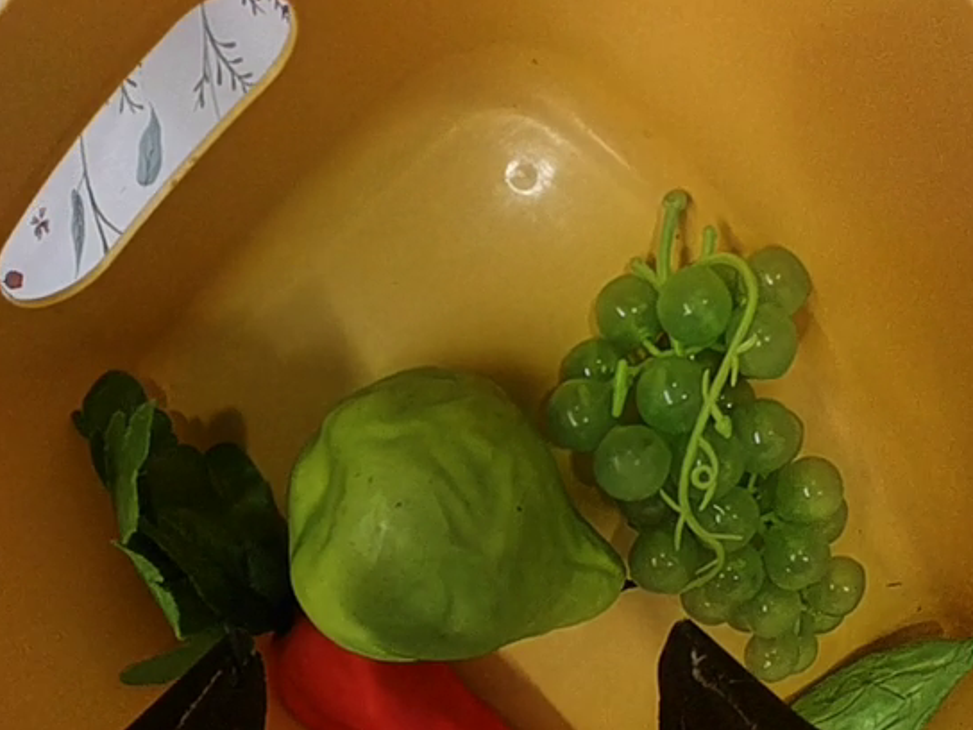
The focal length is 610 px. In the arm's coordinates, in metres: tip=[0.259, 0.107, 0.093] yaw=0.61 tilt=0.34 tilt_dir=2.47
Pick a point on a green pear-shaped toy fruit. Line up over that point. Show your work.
Green pear-shaped toy fruit: pixel (442, 546)
Where the gripper would land: (467, 610)
Error right in the picture ≈ -0.004 m
Error up in the picture ≈ 0.013 m
Picture right, in the arm's axes = (cos(yaw), sin(yaw)) = (cos(0.61), sin(0.61)) = (0.820, 0.573)
Picture up, in the arm's axes = (-sin(yaw), cos(yaw)) = (-0.573, 0.820)
Move = error right × picture right + error up × picture up = -0.004 × (0.820, 0.573) + 0.013 × (-0.573, 0.820) = (-0.011, 0.008) m
Goal = tip + move = (0.259, 0.107) + (-0.011, 0.008) = (0.248, 0.115) m
Distance to move = √((-0.011)² + 0.008²) = 0.014 m
Lined up before moving (within 0.02 m)? 0.014 < 0.02, so yes
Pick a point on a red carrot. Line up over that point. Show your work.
Red carrot: pixel (410, 721)
Where the gripper would land: (467, 610)
Error right in the picture ≈ -0.019 m
Error up in the picture ≈ -0.060 m
Picture right, in the arm's axes = (cos(yaw), sin(yaw)) = (cos(0.61), sin(0.61)) = (0.820, 0.573)
Picture up, in the arm's axes = (-sin(yaw), cos(yaw)) = (-0.573, 0.820)
Move = error right × picture right + error up × picture up = -0.019 × (0.820, 0.573) + (-0.060) × (-0.573, 0.820) = (0.019, -0.060) m
Goal = tip + move = (0.259, 0.107) + (0.019, -0.060) = (0.278, 0.047) m
Distance to move = √(0.019² + (-0.060)²) = 0.063 m
Lined up before moving (within 0.02 m)? 0.063 ≥ 0.02, so no
